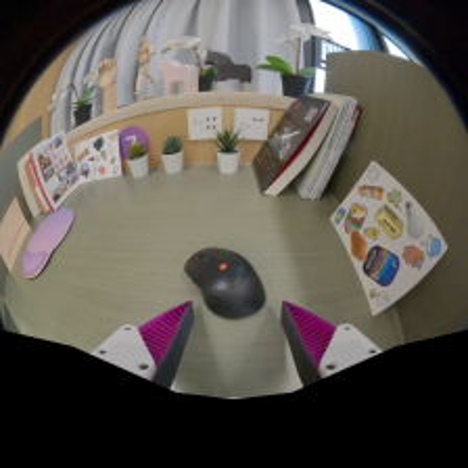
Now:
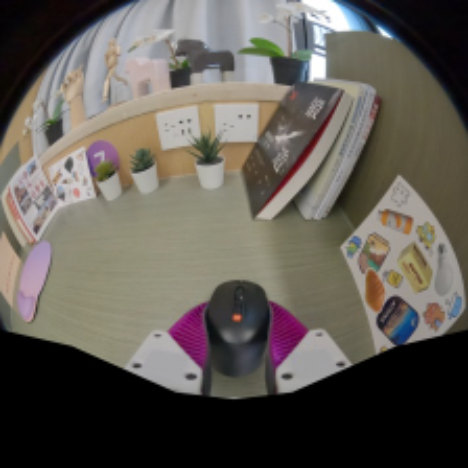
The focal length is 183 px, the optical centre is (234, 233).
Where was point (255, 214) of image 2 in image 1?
[263, 191]
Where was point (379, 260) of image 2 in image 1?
[359, 221]
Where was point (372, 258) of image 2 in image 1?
[355, 221]
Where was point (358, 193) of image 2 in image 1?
[344, 180]
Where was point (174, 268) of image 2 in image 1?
[200, 221]
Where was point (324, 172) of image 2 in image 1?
[317, 161]
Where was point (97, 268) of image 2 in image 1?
[127, 223]
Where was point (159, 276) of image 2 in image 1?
[187, 226]
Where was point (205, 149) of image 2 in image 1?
[226, 141]
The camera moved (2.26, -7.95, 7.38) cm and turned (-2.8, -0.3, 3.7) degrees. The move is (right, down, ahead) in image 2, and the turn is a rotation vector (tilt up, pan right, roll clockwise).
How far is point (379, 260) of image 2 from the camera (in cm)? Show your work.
Same point in image 1: (359, 221)
Lens distortion: too large to triangulate
Estimated depth ≈ 17.7 cm
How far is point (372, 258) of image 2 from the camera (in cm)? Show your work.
Same point in image 1: (355, 221)
Lens distortion: too large to triangulate
Estimated depth ≈ 18.8 cm
